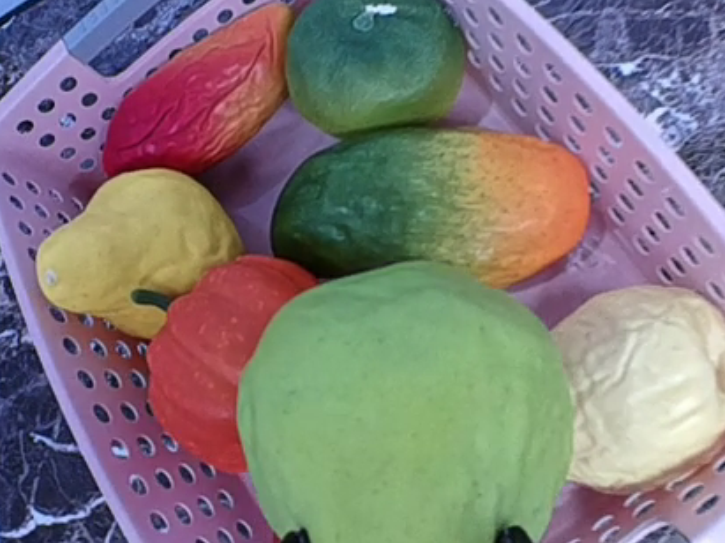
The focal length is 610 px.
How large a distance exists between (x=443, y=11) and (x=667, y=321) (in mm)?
145

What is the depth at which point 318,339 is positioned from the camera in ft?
0.34

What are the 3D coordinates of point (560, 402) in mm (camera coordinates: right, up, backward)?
(37, -25, -108)

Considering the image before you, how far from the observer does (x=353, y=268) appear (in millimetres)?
215

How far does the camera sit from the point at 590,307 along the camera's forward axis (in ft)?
0.60

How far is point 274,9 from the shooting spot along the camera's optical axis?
253 millimetres

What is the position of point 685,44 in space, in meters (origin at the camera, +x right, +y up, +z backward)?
(0.151, 0.105, -0.242)

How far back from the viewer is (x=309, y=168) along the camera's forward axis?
0.734 feet

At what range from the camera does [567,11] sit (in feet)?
0.85

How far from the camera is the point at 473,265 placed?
0.20m

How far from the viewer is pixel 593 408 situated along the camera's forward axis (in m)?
0.16

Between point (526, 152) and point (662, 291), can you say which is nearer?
point (662, 291)

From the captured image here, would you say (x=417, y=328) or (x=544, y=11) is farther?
(x=544, y=11)

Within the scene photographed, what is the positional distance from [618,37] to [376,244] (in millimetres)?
158

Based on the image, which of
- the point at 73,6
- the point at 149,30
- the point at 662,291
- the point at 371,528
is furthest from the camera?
the point at 73,6

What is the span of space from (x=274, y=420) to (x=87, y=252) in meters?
0.14

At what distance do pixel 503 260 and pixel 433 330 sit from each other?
0.365 ft

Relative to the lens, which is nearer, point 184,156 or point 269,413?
point 269,413

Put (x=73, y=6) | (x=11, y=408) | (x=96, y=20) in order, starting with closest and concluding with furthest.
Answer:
(x=96, y=20) < (x=11, y=408) < (x=73, y=6)

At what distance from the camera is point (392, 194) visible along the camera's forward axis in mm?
205

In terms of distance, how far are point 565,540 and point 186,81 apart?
0.24m

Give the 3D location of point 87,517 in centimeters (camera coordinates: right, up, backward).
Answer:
(-14.5, -13.0, -27.9)

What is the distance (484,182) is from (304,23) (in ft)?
0.33
